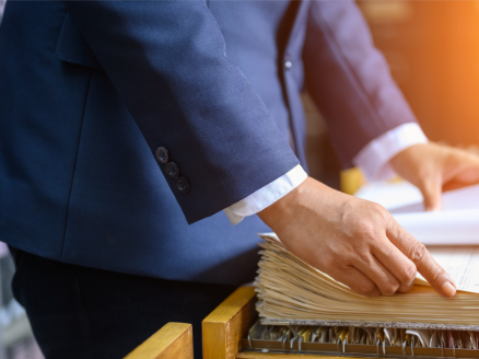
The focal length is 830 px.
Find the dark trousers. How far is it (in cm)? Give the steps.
Position in the image: (103, 314)
Opposite edges: (28, 316), (234, 288)
Size in the image = sqrt((234 - 28)^2 + (316 - 288)^2) = 208 px
Physical size: about 23.7 cm
Depth = focal length * physical size / size in the image = 830 * 23.7 / 208 = 94.6 cm
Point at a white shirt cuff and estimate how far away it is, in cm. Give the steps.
Position in the image: (266, 195)
Opposite edges: (229, 218), (304, 172)
Size in the image = sqrt((304 - 229)^2 + (218 - 172)^2) = 88 px
Physical size: about 8.5 cm
Depth = focal length * physical size / size in the image = 830 * 8.5 / 88 = 80.2 cm
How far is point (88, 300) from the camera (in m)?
0.941
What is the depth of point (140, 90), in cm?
78.4
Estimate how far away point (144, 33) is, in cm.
76.7
